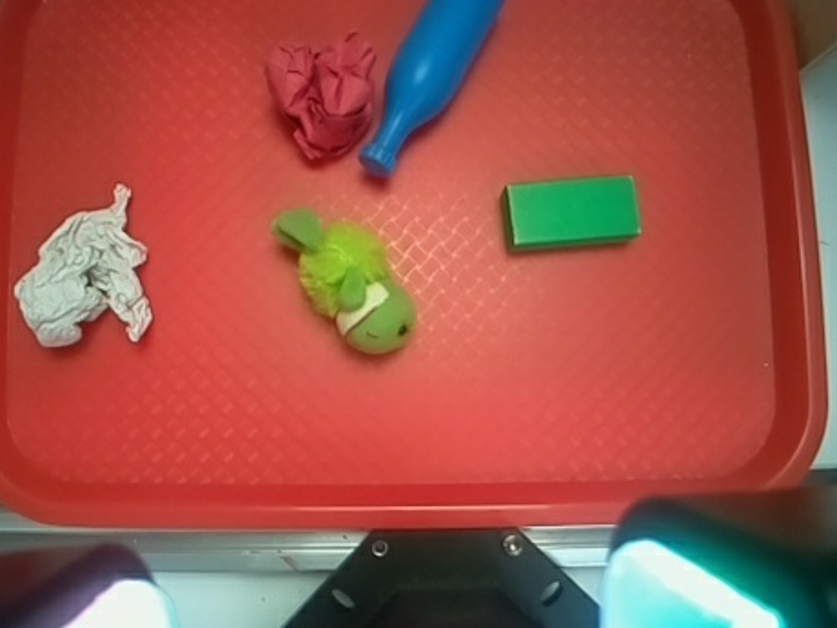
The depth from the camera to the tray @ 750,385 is 11.4 inches.
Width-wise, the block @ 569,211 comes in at 1.3 inches.
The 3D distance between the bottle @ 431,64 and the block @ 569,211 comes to 3.6 inches.
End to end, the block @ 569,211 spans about 2.4 inches.
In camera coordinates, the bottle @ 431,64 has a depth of 10.6 inches.
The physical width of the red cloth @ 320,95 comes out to 1.7 inches.
